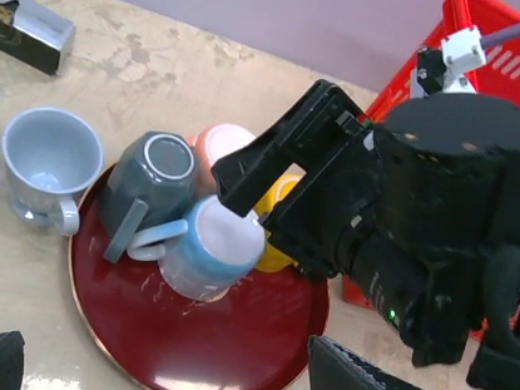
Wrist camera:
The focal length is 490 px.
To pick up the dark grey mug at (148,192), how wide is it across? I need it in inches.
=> 2.7 inches
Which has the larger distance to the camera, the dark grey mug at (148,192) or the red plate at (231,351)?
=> the red plate
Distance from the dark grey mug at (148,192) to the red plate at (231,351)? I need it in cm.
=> 19.6 centimeters
